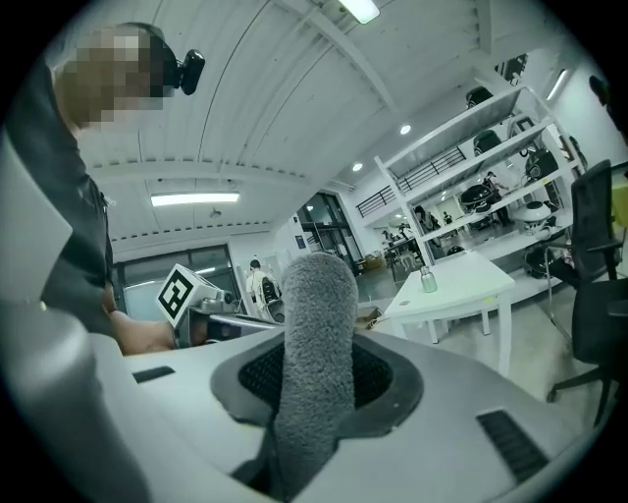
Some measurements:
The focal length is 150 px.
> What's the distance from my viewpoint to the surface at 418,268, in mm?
2979 millimeters
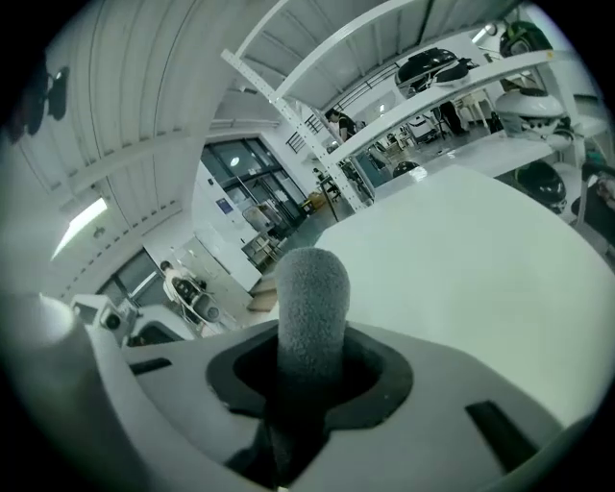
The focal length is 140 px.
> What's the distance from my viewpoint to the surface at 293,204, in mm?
5373 millimeters
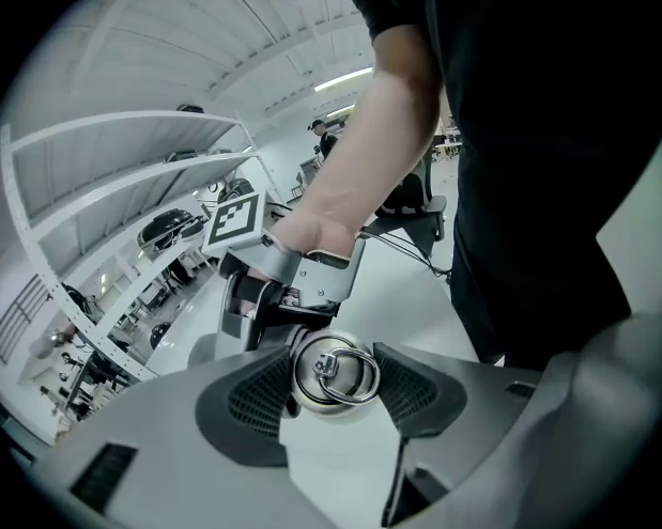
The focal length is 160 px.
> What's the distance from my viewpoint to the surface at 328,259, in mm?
145 millimeters
